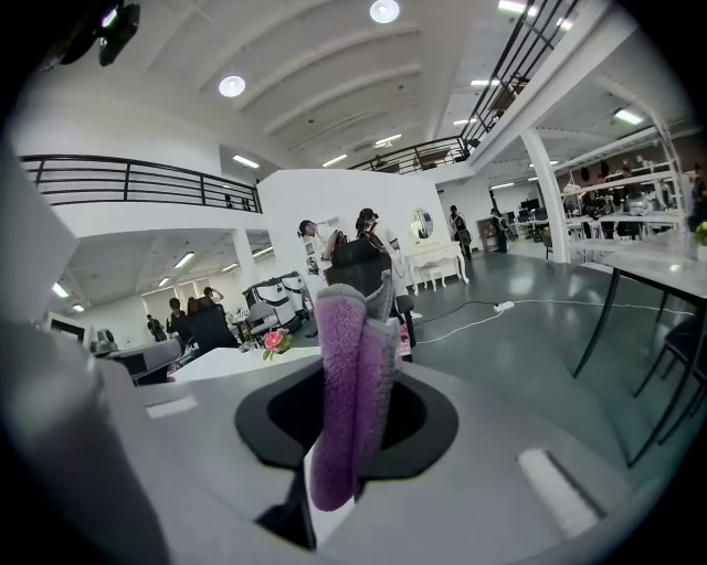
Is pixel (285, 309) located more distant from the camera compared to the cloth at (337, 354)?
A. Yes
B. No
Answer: A
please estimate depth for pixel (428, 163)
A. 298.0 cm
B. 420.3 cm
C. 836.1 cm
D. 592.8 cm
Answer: B
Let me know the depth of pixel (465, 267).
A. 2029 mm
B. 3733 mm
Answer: B
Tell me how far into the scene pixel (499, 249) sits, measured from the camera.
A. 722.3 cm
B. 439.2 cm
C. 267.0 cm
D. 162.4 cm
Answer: B
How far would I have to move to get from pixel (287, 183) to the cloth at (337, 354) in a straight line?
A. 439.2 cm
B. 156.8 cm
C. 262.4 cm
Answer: A
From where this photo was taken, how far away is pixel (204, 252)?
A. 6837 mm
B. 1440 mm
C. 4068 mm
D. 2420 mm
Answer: C
